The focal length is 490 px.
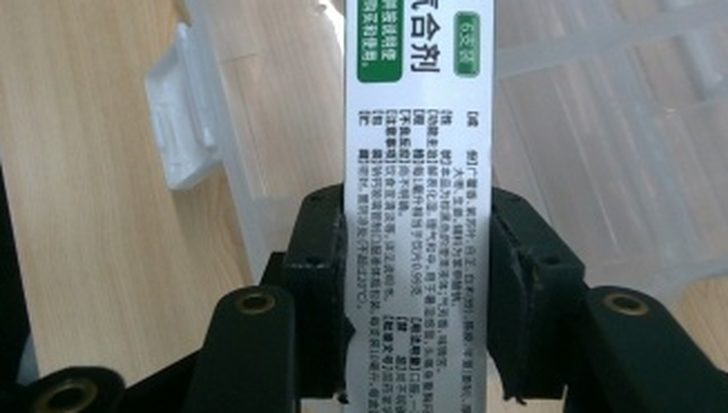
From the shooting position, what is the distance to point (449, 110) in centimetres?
9.3

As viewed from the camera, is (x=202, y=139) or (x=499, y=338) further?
(x=202, y=139)

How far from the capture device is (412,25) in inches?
3.63

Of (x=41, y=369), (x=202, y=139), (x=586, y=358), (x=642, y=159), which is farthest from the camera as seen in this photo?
(x=642, y=159)

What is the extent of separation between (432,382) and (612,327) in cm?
4.0

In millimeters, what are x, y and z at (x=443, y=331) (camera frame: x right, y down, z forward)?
(15, 24, 95)

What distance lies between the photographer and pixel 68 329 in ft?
0.947

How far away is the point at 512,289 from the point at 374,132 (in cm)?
3.8

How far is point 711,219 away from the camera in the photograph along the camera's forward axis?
0.328 m

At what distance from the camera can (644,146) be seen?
13.12 inches

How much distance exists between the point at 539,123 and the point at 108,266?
0.293m

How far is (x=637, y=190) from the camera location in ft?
1.075

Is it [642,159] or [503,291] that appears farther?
[642,159]

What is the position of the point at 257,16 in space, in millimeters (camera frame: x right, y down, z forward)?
(-73, -131, 329)

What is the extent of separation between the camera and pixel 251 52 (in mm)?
325

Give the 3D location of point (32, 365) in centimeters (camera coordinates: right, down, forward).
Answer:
(-23.2, 11.1, 34.0)

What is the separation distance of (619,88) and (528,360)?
32.3 cm

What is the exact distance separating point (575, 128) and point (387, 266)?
0.283 m

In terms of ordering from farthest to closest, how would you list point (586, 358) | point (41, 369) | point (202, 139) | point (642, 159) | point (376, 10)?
point (642, 159), point (41, 369), point (202, 139), point (376, 10), point (586, 358)

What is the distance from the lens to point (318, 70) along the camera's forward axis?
326 millimetres

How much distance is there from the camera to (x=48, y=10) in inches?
12.57
